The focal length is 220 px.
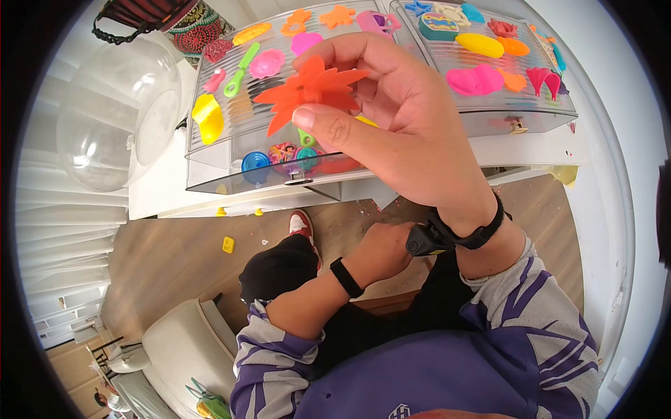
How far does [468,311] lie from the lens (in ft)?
0.911

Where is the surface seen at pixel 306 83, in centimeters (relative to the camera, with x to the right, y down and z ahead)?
(-2.3, -7.9, 11.1)

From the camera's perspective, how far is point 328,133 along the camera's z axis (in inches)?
4.76

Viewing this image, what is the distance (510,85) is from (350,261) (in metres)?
0.379

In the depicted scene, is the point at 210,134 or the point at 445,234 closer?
the point at 445,234

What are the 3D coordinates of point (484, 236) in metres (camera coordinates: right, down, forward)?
(0.136, 0.022, 0.178)

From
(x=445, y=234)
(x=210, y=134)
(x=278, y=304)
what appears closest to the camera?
(x=445, y=234)

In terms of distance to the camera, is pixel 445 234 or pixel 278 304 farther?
pixel 278 304

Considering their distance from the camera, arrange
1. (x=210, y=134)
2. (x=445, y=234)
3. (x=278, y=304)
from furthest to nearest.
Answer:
(x=278, y=304) → (x=210, y=134) → (x=445, y=234)

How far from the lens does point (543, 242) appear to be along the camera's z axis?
965 millimetres

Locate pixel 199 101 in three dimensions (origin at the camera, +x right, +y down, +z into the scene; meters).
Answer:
(-0.212, -0.163, 0.227)

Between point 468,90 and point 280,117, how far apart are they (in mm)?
225

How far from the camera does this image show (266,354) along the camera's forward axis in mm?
280

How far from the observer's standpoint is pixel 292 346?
309 millimetres

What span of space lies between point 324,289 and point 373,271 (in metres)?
0.087

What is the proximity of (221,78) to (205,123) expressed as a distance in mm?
78

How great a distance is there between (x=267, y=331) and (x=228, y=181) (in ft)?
0.909

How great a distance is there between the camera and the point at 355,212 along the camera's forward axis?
40.05 inches

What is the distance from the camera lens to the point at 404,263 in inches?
14.50

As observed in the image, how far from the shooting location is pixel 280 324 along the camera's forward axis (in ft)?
1.068

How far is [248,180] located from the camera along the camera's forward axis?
344 millimetres

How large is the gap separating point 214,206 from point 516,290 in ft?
2.283
